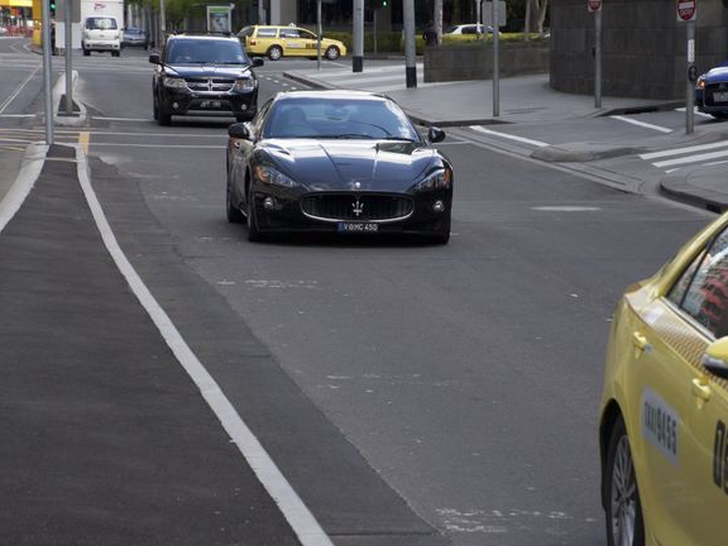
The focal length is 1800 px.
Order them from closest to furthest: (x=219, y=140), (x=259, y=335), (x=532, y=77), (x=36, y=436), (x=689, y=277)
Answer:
(x=689, y=277), (x=36, y=436), (x=259, y=335), (x=219, y=140), (x=532, y=77)

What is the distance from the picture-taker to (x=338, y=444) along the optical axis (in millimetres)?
8157

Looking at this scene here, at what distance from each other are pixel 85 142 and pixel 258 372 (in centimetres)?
2267

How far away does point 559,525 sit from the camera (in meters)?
6.74

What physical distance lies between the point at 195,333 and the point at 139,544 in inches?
207

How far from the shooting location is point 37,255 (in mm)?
15016

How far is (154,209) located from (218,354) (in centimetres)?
1035

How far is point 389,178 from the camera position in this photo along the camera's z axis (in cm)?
1652

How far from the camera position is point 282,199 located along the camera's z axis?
16.5 metres

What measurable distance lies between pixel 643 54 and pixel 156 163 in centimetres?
1674

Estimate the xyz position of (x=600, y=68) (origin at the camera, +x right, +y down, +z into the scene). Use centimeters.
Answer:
(526, -453, 3992)

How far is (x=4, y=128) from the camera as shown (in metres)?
34.6

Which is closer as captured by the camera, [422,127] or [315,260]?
[315,260]

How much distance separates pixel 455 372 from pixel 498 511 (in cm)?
316

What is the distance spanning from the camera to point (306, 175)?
16.5m

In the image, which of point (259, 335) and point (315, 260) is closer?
point (259, 335)

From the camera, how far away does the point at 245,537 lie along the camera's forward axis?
6341 millimetres

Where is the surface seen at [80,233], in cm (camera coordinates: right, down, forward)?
(-273, -38, 1732)

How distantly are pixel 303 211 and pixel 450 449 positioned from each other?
8507 mm

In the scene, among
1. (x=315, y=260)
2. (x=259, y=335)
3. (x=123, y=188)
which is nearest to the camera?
(x=259, y=335)

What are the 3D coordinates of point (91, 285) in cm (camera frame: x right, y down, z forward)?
(-203, 9, 1342)

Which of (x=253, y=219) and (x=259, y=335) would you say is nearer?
(x=259, y=335)

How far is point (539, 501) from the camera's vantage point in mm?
7143
